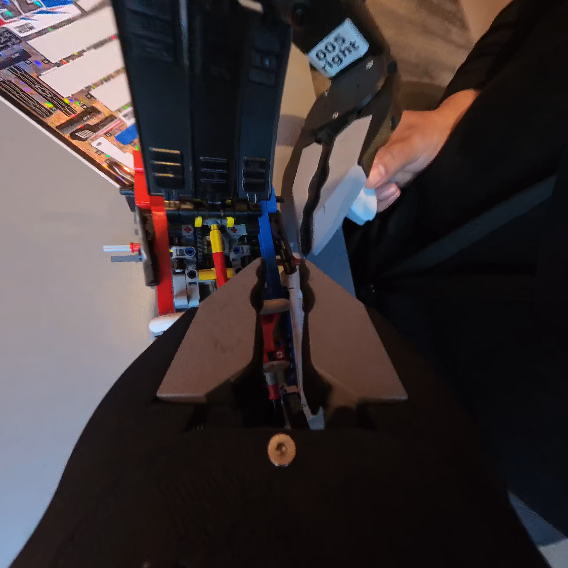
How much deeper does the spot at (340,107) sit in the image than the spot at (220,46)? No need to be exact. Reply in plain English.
Around 4 inches, I think.
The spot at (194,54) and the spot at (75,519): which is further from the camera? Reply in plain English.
The spot at (194,54) is further away.
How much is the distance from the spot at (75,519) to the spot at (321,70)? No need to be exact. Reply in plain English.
roughly 11 inches
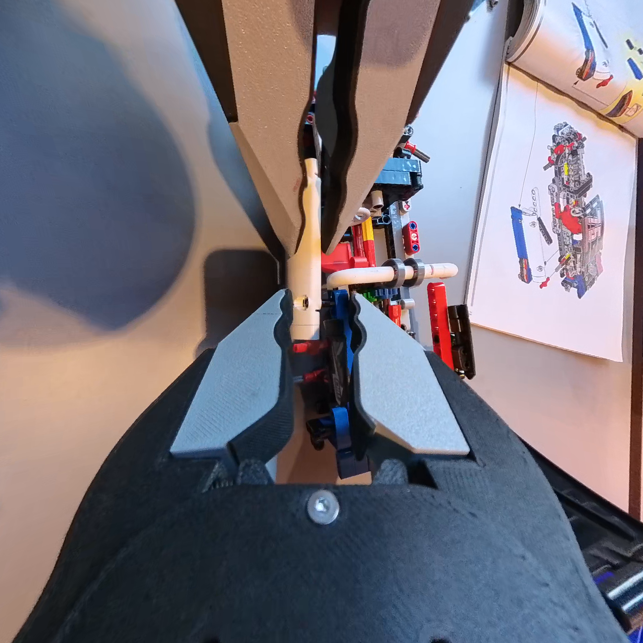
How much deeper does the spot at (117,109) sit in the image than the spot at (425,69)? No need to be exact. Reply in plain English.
Around 3 inches, I think.
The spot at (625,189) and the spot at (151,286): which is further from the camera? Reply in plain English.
The spot at (625,189) is further away.
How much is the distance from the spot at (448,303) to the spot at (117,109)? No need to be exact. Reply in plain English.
roughly 10 inches
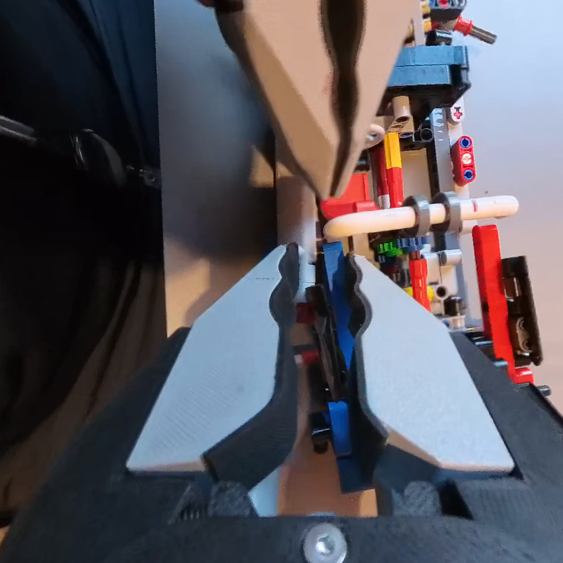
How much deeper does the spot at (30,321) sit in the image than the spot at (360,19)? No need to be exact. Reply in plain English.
Around 4 inches, I think.
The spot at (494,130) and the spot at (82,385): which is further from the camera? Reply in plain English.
The spot at (82,385) is further away.
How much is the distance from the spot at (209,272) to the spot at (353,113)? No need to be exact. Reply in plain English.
roughly 4 inches
